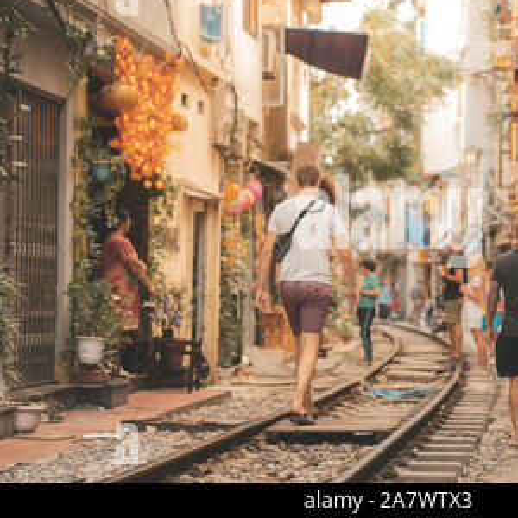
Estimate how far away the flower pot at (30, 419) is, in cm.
896.1
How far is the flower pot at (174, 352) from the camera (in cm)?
1304.7
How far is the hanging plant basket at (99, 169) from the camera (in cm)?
1193.0
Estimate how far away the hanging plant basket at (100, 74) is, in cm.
1204.3
